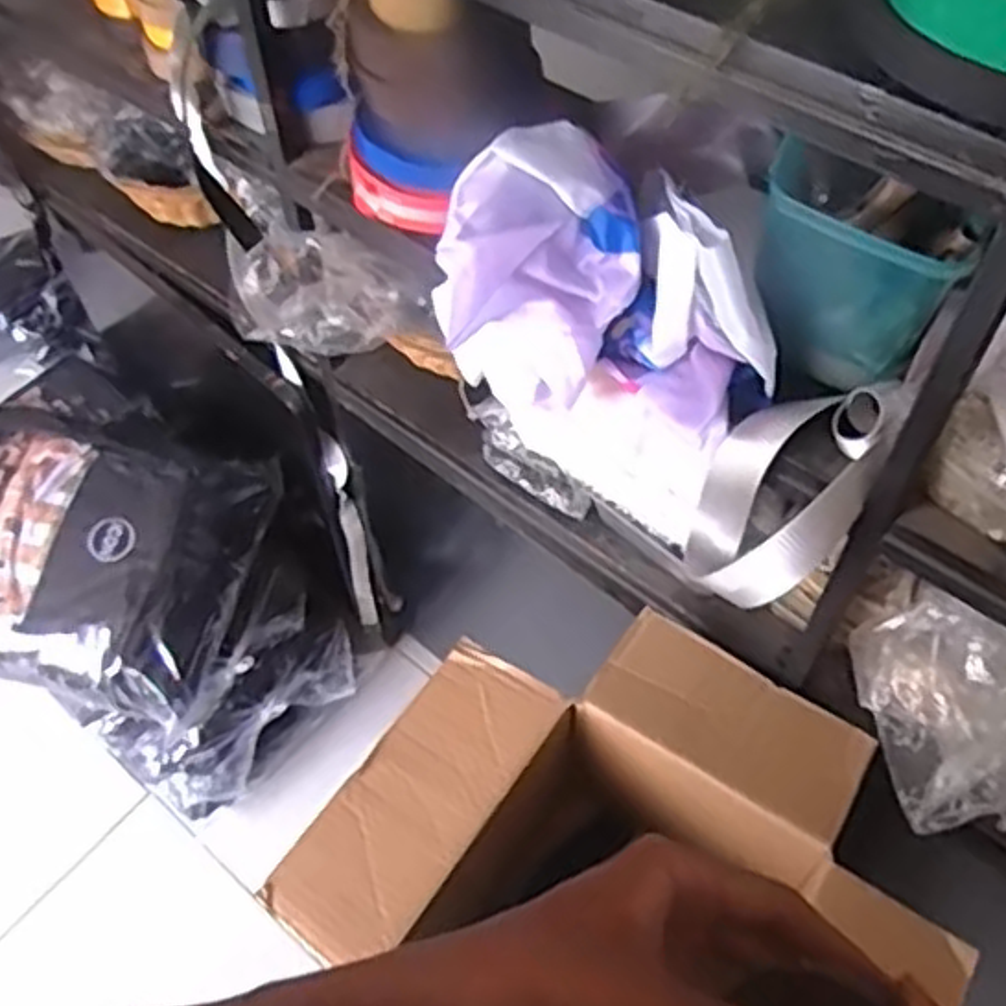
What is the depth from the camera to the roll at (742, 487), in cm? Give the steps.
Edges: (848, 393), (752, 610)
Real size across the view ≈ 16.2 cm
Size in pixels = √((848 - 752)² + (610 - 393)²) = 237 px
Focal length ≈ 1040 px
Depth = focal length · real size / size in pixels = 1040 · 16.2 / 237 = 71.1 cm
